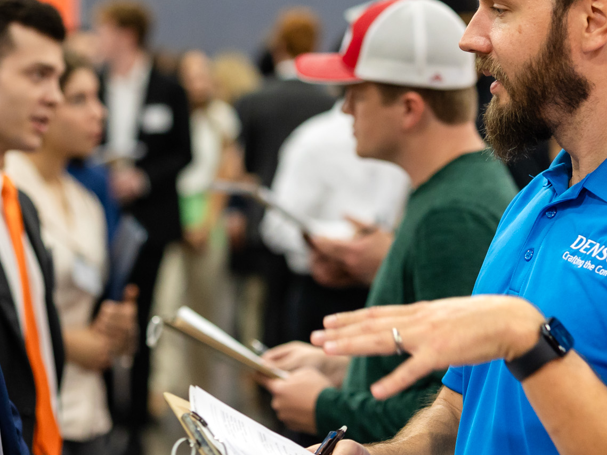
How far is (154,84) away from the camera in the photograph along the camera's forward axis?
627 cm

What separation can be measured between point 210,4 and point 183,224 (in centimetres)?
427

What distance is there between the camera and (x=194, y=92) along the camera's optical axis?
27.2 feet

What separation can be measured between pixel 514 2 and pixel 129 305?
182 cm

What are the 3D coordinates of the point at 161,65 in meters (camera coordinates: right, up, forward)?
(-0.88, 1.00, 6.57)

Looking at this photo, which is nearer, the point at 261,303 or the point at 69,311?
the point at 69,311

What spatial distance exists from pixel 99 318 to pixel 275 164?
9.79 ft

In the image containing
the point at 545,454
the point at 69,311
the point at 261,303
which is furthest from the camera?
the point at 261,303

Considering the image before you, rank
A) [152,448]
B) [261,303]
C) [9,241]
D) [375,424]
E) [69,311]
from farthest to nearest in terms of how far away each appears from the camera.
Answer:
[261,303] > [152,448] > [69,311] > [9,241] > [375,424]

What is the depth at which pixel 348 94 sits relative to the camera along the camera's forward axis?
230 cm

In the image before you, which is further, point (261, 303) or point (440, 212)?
point (261, 303)

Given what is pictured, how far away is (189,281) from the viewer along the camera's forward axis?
24.0 ft

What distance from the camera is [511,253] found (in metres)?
1.43

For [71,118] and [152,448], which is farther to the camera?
[152,448]

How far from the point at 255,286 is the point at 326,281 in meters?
5.16

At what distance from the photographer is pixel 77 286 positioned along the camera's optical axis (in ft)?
9.85

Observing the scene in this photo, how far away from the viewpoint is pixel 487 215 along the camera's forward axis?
2.03 metres

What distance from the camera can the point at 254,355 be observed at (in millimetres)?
2115

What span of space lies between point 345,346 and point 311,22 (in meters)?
5.49

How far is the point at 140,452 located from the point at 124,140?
2289 mm

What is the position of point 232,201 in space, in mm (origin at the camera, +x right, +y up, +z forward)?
(-500, 186, 7539)

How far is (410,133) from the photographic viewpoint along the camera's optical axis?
2221 millimetres

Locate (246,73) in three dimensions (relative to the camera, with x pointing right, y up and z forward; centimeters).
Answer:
(-48, 129, 899)
